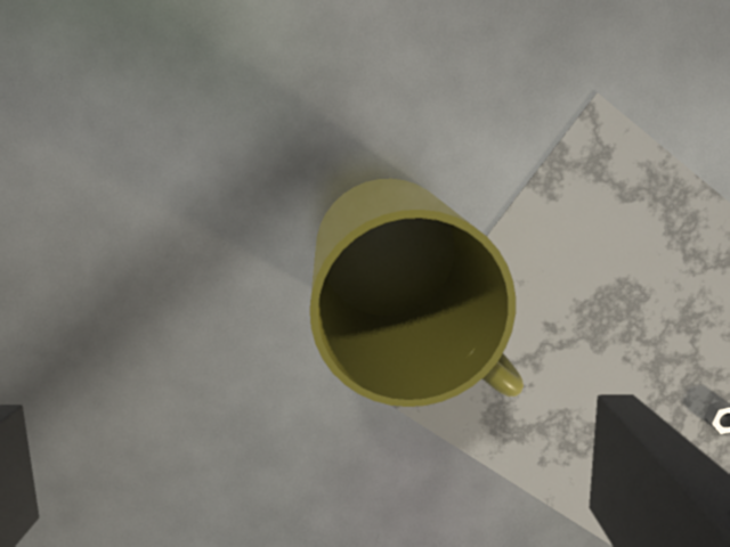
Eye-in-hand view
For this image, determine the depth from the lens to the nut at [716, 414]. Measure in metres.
~0.357 m
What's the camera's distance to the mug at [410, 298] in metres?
~0.331 m
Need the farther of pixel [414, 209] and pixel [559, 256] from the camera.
pixel [559, 256]
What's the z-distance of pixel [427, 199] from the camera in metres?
~0.247 m
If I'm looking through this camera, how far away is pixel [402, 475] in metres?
~0.366 m
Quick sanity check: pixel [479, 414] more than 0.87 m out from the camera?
no
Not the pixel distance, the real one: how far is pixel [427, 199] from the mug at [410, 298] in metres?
~0.095 m
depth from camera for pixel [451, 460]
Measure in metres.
~0.365 m
